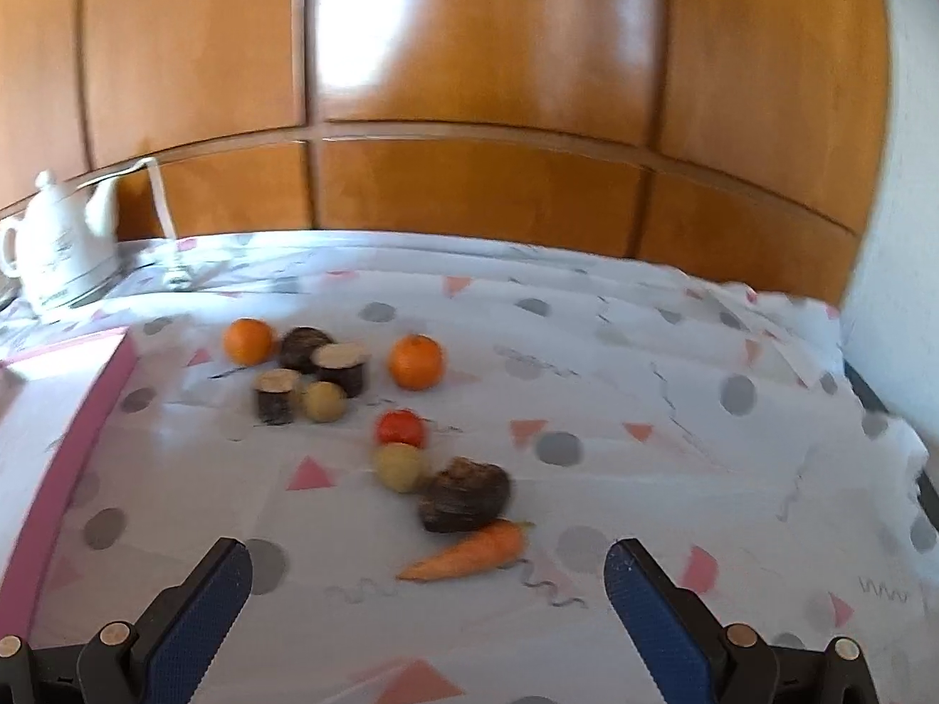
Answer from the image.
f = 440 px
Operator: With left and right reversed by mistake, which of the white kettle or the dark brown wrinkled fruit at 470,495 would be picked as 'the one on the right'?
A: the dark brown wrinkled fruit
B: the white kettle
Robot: B
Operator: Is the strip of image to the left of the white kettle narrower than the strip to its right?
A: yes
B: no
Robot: A
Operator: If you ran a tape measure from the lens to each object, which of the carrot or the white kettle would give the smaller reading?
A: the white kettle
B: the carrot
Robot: B
